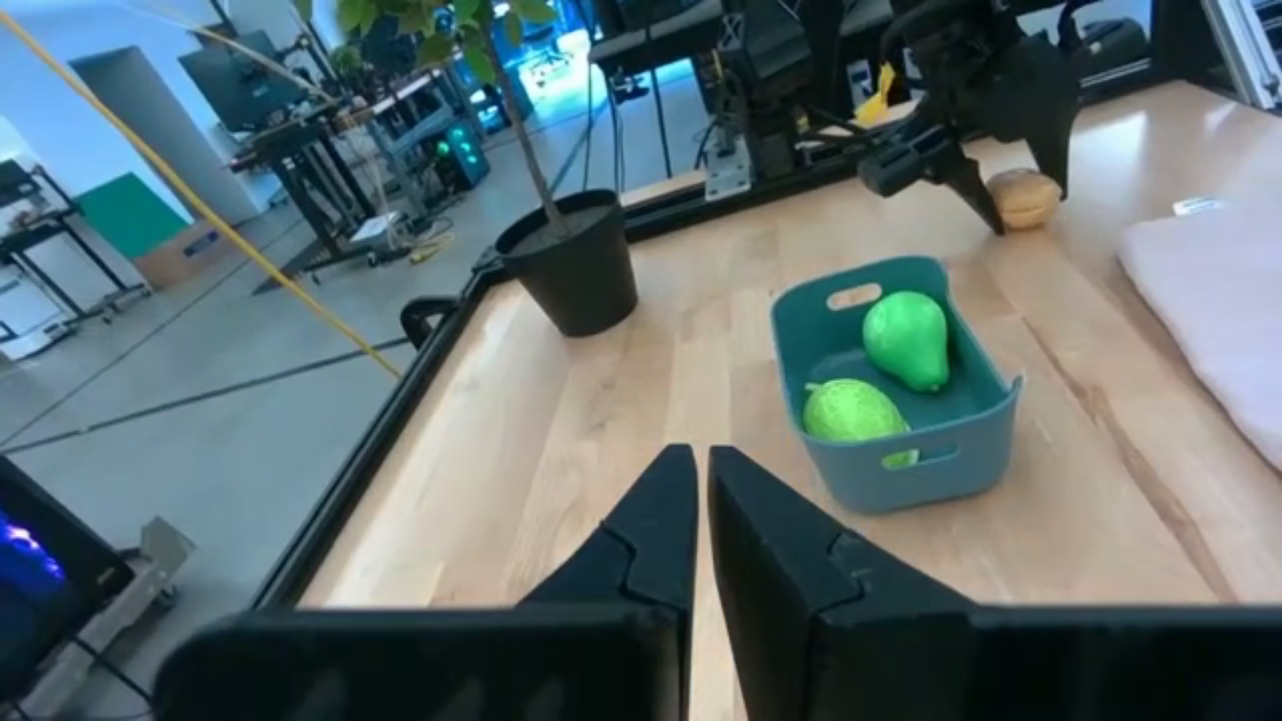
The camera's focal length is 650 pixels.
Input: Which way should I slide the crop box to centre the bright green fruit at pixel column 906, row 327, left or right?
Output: right
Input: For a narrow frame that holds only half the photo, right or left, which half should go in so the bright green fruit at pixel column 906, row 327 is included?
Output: right
